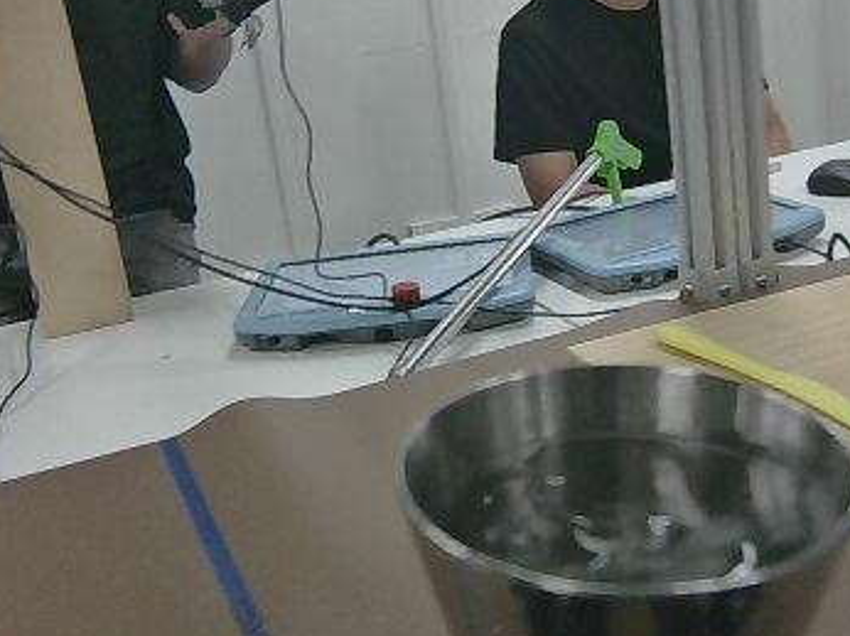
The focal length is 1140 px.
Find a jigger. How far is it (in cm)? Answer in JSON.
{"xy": [630, 529], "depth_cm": 13.9}
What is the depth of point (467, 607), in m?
0.105
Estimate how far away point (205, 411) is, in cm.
98.4
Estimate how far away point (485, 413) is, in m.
0.135
